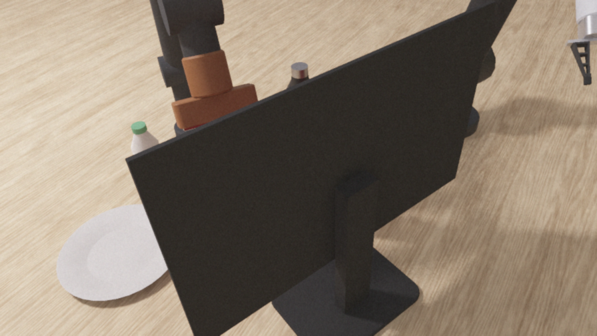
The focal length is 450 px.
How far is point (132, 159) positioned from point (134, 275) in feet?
1.729

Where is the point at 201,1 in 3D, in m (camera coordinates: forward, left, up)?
(0.619, 0.132, 0.227)

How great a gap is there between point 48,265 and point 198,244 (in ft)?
1.799

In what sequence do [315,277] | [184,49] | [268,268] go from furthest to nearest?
[315,277]
[184,49]
[268,268]

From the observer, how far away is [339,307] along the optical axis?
2.491 feet

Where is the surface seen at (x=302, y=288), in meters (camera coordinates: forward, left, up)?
(0.797, -0.008, -0.211)

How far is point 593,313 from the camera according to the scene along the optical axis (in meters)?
0.744

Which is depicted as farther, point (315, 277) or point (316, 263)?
point (315, 277)

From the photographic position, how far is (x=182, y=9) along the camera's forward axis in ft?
2.016

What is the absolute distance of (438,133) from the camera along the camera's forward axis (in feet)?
2.277

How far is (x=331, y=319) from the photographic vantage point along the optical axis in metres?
0.749

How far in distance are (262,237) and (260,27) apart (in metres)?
1.279

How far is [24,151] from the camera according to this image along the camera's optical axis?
45.82 inches

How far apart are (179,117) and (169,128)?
0.578m

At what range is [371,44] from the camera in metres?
1.523

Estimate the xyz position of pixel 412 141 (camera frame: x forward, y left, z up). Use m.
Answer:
(0.659, -0.166, 0.039)

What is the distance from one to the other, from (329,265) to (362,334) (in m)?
0.144

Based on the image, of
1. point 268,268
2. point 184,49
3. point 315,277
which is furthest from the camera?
point 315,277

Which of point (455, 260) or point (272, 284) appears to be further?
point (455, 260)

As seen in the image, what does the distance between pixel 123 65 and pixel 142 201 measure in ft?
4.003

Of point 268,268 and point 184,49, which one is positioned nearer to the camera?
point 268,268

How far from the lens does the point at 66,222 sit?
96.4cm

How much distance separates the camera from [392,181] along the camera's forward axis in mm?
683
